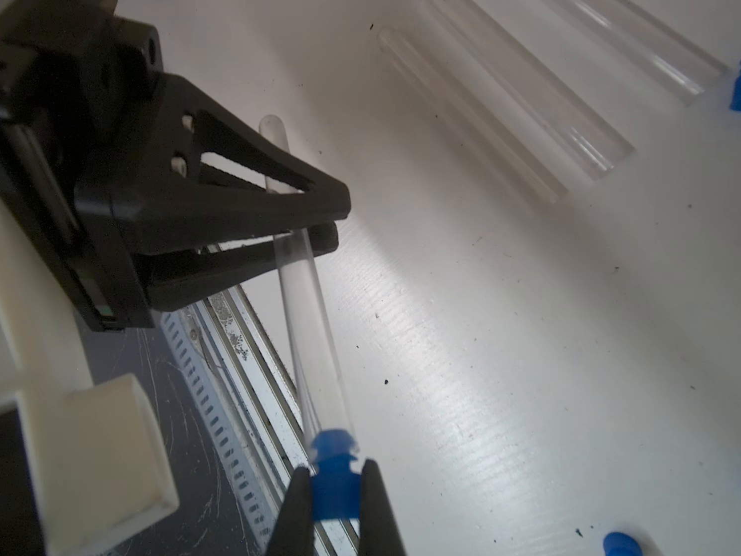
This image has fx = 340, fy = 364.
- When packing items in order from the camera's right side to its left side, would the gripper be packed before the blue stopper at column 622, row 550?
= no
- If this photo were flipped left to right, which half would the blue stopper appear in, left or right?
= left
